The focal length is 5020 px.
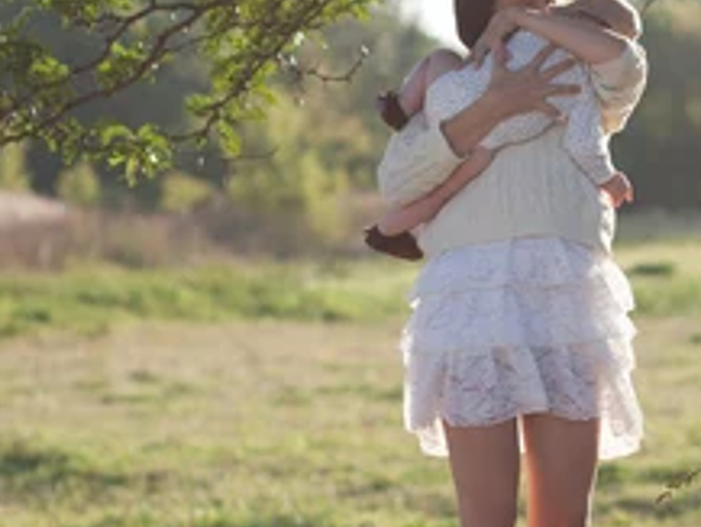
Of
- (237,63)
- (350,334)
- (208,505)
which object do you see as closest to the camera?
(237,63)

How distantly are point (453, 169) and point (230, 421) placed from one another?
24648mm

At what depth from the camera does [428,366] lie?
37.0ft

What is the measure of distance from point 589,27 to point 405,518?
49.7 ft

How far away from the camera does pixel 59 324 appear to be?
53.2 metres

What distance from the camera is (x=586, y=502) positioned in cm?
1141

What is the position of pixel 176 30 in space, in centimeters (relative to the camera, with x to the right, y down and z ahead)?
(-47, -62, 1348)

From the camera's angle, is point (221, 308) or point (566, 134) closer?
point (566, 134)

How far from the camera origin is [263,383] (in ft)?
138

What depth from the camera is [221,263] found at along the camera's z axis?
7900cm

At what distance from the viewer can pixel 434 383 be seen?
11.3 m

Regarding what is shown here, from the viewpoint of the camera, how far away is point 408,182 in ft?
37.7

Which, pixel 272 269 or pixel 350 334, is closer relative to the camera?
pixel 350 334

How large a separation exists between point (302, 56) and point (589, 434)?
12.5 feet

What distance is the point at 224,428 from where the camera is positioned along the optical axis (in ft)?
115

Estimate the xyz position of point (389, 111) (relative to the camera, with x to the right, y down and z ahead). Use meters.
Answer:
(0.09, -0.36, 11.84)

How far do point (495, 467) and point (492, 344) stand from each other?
34cm

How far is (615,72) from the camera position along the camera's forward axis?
11416mm

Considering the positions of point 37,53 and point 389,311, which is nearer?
point 37,53

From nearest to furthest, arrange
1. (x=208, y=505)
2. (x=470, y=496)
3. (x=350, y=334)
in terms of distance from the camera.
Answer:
(x=470, y=496)
(x=208, y=505)
(x=350, y=334)

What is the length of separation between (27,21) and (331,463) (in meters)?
17.9

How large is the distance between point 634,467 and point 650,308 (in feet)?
99.3

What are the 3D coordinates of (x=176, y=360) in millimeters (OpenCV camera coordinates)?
(-1631, 907, 47042)
